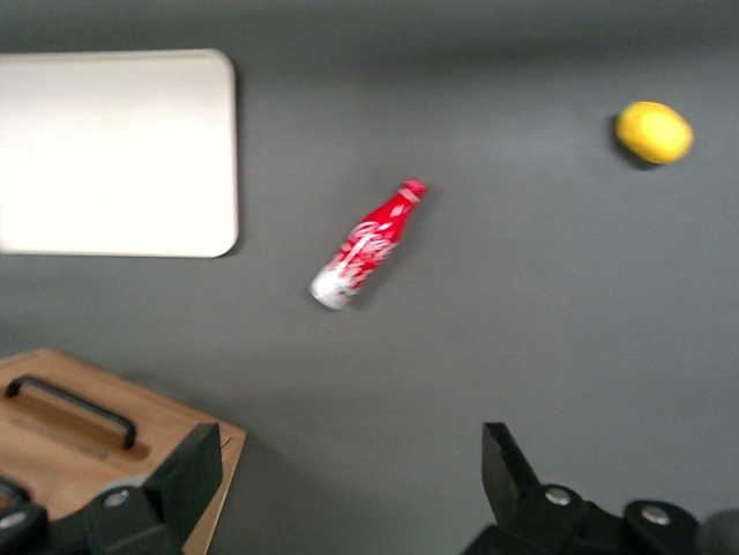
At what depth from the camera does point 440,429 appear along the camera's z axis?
610 millimetres

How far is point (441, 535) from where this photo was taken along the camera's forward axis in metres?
0.633

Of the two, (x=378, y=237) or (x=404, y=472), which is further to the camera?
(x=404, y=472)

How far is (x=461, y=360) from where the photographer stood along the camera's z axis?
59.2cm

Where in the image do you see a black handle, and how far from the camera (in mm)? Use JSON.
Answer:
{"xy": [76, 401], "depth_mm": 536}

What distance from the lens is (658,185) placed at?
0.536 meters

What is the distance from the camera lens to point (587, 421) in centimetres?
58.7

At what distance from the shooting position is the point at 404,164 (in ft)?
1.845

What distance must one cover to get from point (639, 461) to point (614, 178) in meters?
0.375

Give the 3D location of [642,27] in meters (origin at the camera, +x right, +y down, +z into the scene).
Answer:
(0.312, -0.292, 0.513)

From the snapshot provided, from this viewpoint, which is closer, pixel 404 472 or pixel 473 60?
pixel 473 60

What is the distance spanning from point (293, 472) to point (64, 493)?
286 millimetres

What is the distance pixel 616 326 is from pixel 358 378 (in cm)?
34.2

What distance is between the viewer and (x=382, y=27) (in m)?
0.540

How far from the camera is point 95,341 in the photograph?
25.53 inches

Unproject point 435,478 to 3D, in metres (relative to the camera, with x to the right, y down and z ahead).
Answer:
(0.086, 0.280, 0.621)

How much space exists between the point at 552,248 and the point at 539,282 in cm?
4.6
